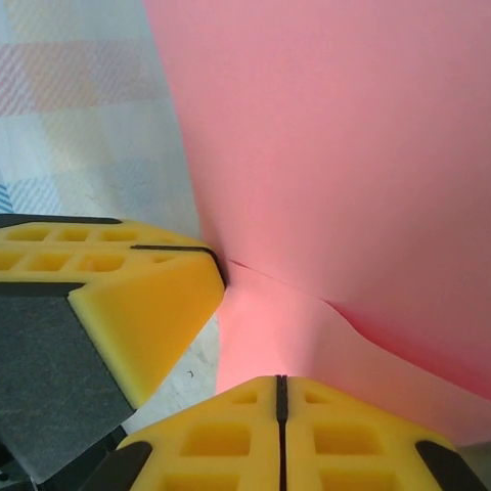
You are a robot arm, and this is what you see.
Relative to where the gripper currently aims, the pink sheet at <398, 158> lies 0.017 m right and 0.057 m up.
